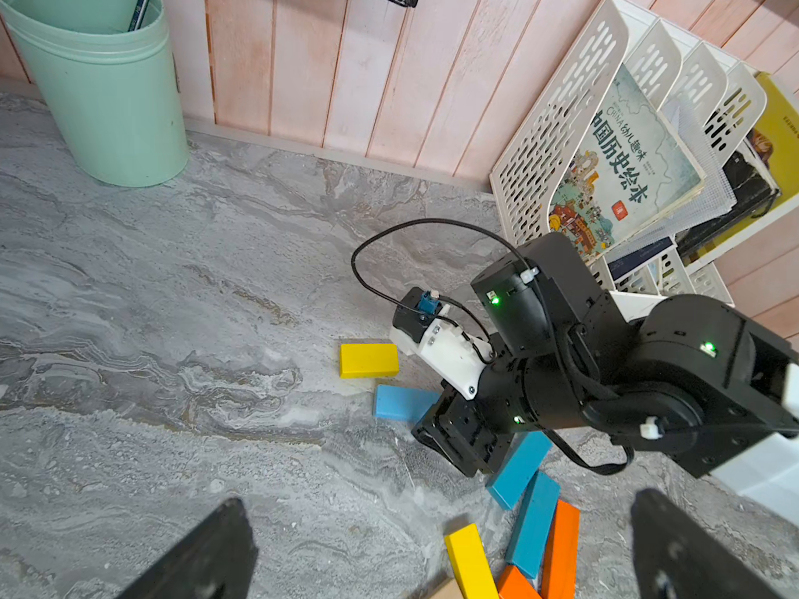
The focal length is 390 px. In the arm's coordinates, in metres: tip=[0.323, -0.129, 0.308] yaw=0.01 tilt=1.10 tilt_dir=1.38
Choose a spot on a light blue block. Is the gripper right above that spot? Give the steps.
Light blue block: at (399, 403)
Going straight down, the gripper lands at: (311, 548)
Offset right in the picture: about 0.063 m
Offset up in the picture: about 0.116 m
Picture right, in the arm's axes = (cos(yaw), sin(yaw)) = (cos(0.01), sin(0.01)) = (1.000, 0.010)
Picture up, in the arm's axes = (-sin(yaw), cos(yaw)) = (-0.010, 1.000)
Move = offset right * picture right + offset up * picture up = 0.063 * (1.000, 0.010) + 0.116 * (-0.010, 1.000) = (0.062, 0.117) m
Target = tip + move = (0.323, -0.129) + (0.062, 0.117) = (0.385, -0.012) m
Distance to move = sqrt(0.062^2 + 0.117^2) = 0.132 m
Lined up (within 0.02 m)? 0.132 >= 0.02, so no
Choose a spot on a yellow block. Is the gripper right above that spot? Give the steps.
Yellow block: at (364, 359)
Going straight down, the gripper lands at: (311, 548)
Offset right in the picture: about 0.024 m
Offset up in the picture: about 0.154 m
Picture right, in the arm's axes = (cos(yaw), sin(yaw)) = (cos(0.01), sin(0.01)) = (1.000, 0.010)
Picture up, in the arm's axes = (-sin(yaw), cos(yaw)) = (-0.010, 1.000)
Move = offset right * picture right + offset up * picture up = 0.024 * (1.000, 0.010) + 0.154 * (-0.010, 1.000) = (0.022, 0.154) m
Target = tip + move = (0.323, -0.129) + (0.022, 0.154) = (0.345, 0.025) m
Distance to move = sqrt(0.022^2 + 0.154^2) = 0.156 m
Lined up (within 0.02 m)? 0.156 >= 0.02, so no
